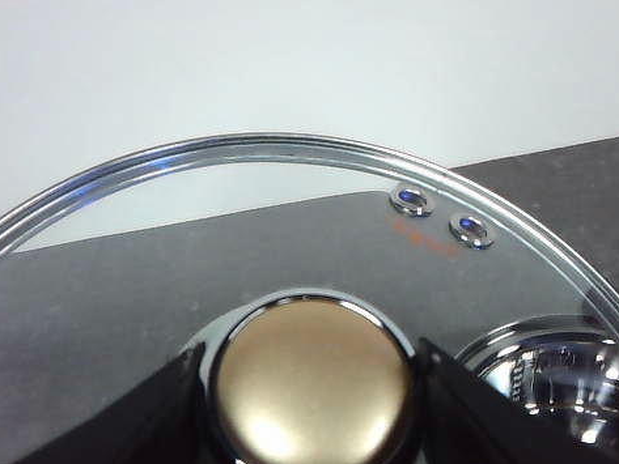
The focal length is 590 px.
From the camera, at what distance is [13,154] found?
77.3 centimetres

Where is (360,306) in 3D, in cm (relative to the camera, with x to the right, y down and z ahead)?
(1.0, 1.5, 12.0)

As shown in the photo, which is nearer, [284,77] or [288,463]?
[288,463]

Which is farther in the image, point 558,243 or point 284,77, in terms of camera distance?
point 284,77

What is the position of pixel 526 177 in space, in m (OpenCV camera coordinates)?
(0.305, -0.077, 0.837)

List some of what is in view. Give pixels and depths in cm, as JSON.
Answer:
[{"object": "lid", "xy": [275, 181], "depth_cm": 88.0}]

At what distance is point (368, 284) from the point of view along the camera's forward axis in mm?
678

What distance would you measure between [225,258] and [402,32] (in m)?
0.369

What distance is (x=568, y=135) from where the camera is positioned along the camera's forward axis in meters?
0.880

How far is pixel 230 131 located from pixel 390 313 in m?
0.338

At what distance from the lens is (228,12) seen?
0.702m

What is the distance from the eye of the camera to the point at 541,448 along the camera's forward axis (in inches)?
3.30

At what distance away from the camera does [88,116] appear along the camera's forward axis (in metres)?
0.756

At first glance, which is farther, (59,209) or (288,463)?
(59,209)

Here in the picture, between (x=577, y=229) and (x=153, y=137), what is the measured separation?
55.0cm

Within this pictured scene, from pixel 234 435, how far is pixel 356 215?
2.391ft

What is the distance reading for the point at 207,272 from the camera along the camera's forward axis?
777 millimetres

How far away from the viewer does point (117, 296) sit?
76.9 centimetres
